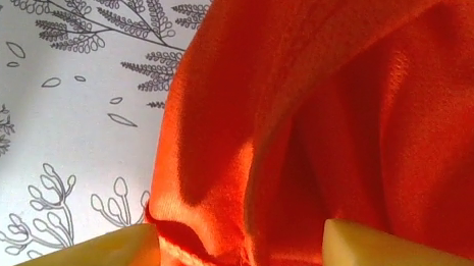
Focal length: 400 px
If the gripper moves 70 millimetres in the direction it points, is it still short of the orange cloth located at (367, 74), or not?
no
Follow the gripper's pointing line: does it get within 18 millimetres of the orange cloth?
no
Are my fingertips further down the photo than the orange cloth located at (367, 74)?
yes
